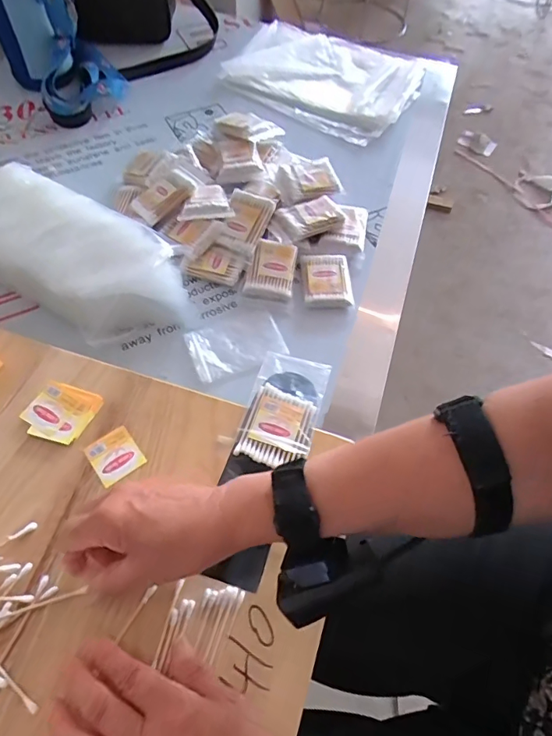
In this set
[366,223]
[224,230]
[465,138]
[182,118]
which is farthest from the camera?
[465,138]

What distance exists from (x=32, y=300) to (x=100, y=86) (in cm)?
38.2

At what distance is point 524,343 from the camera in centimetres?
114.8

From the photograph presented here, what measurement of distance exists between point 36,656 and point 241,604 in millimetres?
145

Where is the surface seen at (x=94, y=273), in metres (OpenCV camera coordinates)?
(-0.187, -0.098, 0.487)

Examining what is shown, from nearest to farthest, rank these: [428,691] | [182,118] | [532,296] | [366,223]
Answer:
[428,691], [366,223], [182,118], [532,296]

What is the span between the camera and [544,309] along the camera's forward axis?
4.003ft

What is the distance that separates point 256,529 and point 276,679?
0.387ft

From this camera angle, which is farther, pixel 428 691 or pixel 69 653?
pixel 428 691

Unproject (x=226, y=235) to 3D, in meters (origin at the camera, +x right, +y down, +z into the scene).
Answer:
(-0.061, -0.162, 0.580)

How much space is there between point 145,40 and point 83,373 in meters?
0.70

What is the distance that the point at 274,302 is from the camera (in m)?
0.56

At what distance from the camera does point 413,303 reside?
1199 millimetres

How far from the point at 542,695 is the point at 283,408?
10.66 inches

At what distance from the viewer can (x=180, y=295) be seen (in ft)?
1.66

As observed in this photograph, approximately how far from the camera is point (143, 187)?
62.4cm

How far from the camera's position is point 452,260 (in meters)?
1.29

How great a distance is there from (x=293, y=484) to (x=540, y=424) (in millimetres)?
143

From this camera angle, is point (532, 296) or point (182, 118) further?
point (532, 296)

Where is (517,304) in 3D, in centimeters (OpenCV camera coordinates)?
(63.3, -16.7, 124.1)

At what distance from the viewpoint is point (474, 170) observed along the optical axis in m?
1.45

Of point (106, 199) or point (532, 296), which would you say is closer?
point (106, 199)

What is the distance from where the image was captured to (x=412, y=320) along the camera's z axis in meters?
1.15
